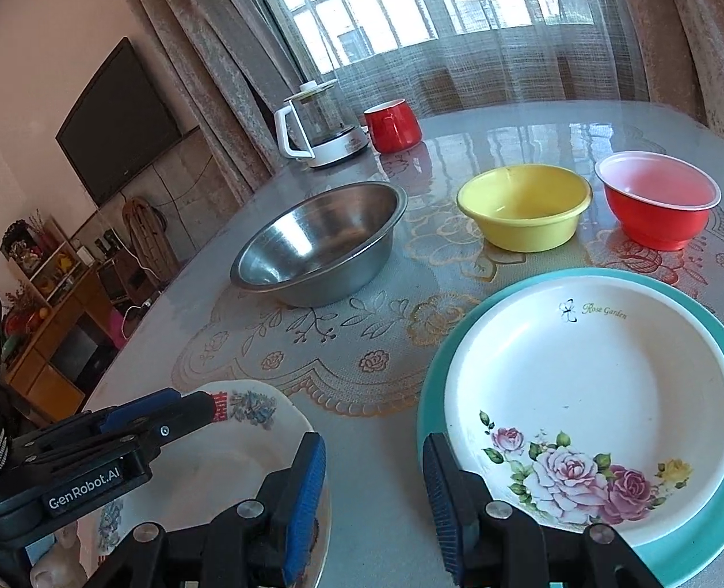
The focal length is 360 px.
Less than 7.2 cm from the camera: is that where the white rose plate seen at (594, 383) is? No
Quick check: how far is the spot at pixel (208, 472) from the white rose plate seen at (594, 383) (centimetres)? Round it. Use a full sentence. The vector from the spot at pixel (208, 472) to the white rose plate seen at (594, 383) has a length of 24 cm.
Nearer to camera: the spot at pixel (113, 239), or the spot at pixel (329, 278)? Use a full sentence. Weighing the spot at pixel (113, 239) against the spot at pixel (329, 278) for camera distance, the nearer is the spot at pixel (329, 278).
What margin of depth does the spot at pixel (259, 71) have over the spot at pixel (208, 472) (centimetres)? Round it. Use a full sentence. The distance from the camera to the spot at pixel (259, 71) minus the distance to the spot at pixel (208, 472) comes out to 73 cm.
Relative to the camera, is the spot at pixel (460, 51) nearer than the spot at pixel (315, 394)? No
